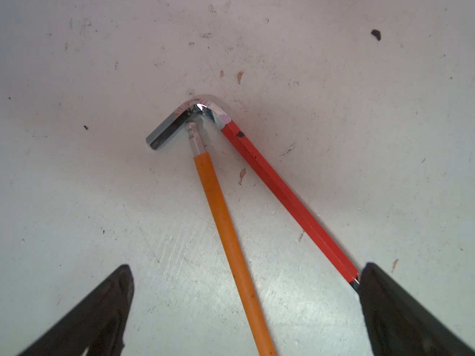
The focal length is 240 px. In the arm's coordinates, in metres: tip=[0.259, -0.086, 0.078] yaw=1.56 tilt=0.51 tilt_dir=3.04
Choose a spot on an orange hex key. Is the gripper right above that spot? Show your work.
Orange hex key: pixel (221, 216)
Where the gripper would land: (236, 230)
Error right in the image ≈ -0.010 m
Error up in the image ≈ 0.010 m
Image right, in the arm's axes = (cos(yaw), sin(yaw)) = (cos(1.56), sin(1.56)) = (0.011, 1.000)
Image up, in the arm's axes = (-sin(yaw), cos(yaw)) = (-1.000, 0.011)
Move = error right × image right + error up × image up = -0.010 × (0.011, 1.000) + 0.010 × (-1.000, 0.011) = (-0.010, -0.010) m
Target = tip + move = (0.259, -0.086) + (-0.010, -0.010) = (0.249, -0.096) m
Distance to move = √((-0.010)² + (-0.010)²) = 0.014 m
Lined up (within 0.02 m)? 0.014 < 0.02, so yes
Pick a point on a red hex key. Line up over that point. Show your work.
Red hex key: pixel (285, 193)
Where the gripper would land: (236, 230)
Error right in the image ≈ 0.032 m
Error up in the image ≈ 0.022 m
Image right, in the arm's axes = (cos(yaw), sin(yaw)) = (cos(1.56), sin(1.56)) = (0.011, 1.000)
Image up, in the arm's axes = (-sin(yaw), cos(yaw)) = (-1.000, 0.011)
Move = error right × image right + error up × image up = 0.032 × (0.011, 1.000) + 0.022 × (-1.000, 0.011) = (-0.022, 0.032) m
Target = tip + move = (0.259, -0.086) + (-0.022, 0.032) = (0.237, -0.054) m
Distance to move = √((-0.022)² + 0.032²) = 0.039 m
Lined up before the move (within 0.02 m)? 0.039 ≥ 0.02, so no
